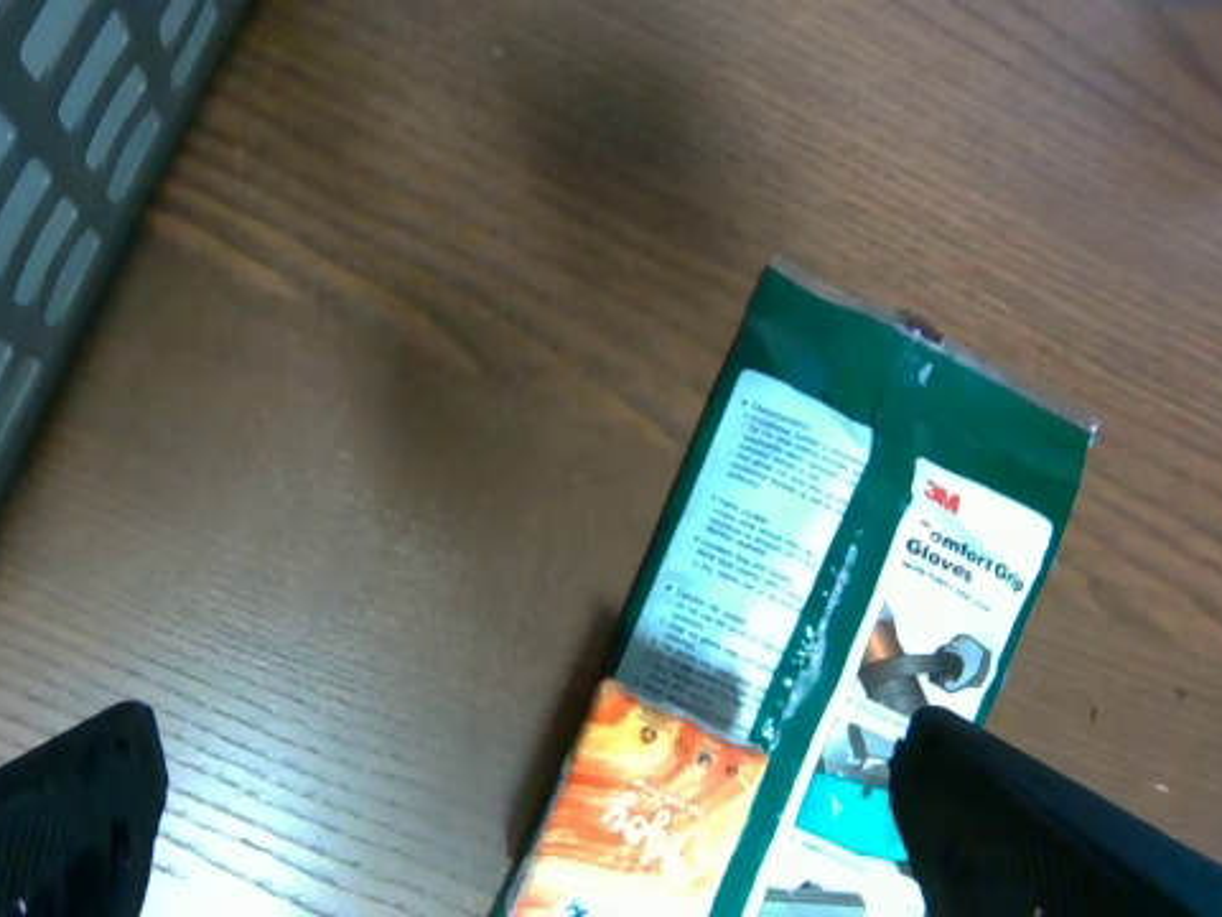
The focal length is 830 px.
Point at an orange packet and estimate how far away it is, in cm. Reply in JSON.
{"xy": [660, 780], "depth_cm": 23.4}
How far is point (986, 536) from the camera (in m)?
0.29
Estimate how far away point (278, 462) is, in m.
0.27
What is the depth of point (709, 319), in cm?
29.3
